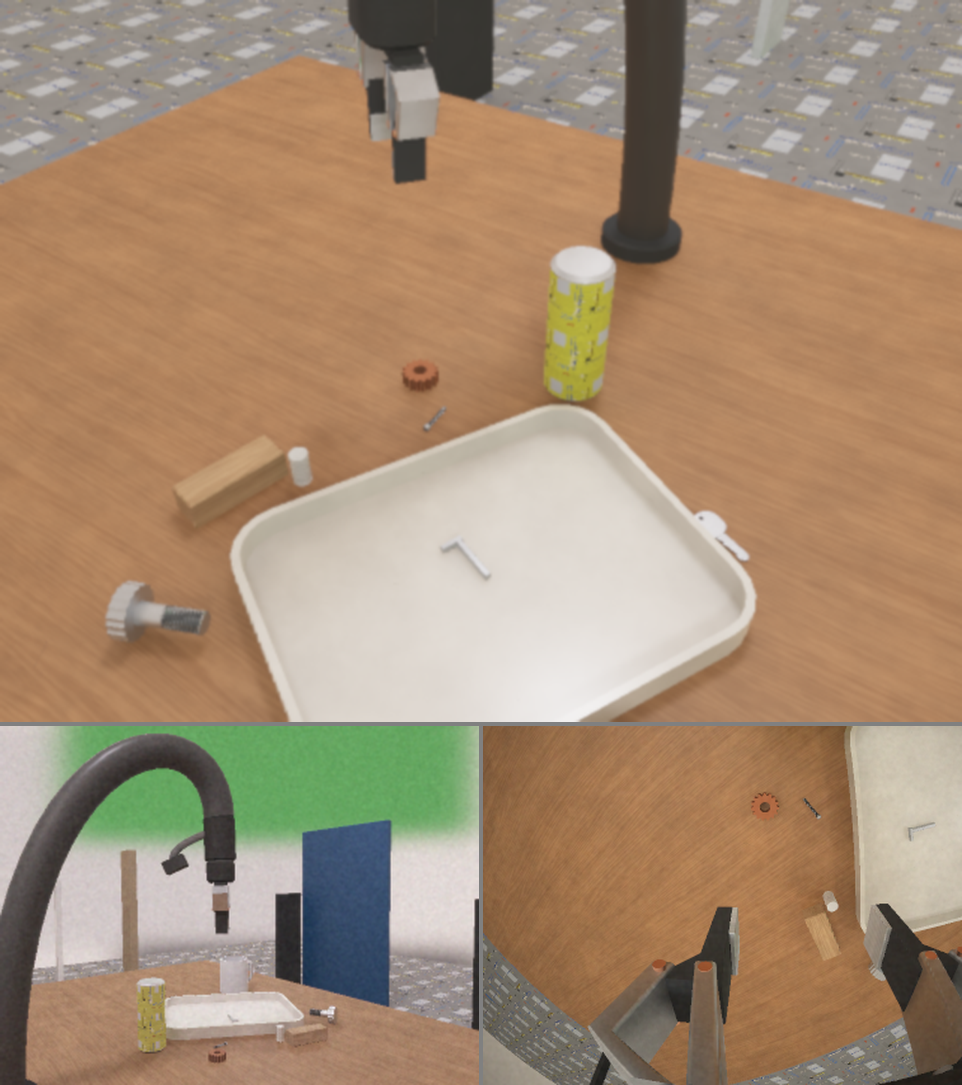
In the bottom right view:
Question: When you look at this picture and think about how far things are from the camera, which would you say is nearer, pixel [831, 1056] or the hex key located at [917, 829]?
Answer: hex key located at [917, 829]

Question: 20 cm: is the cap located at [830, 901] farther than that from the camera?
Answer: yes

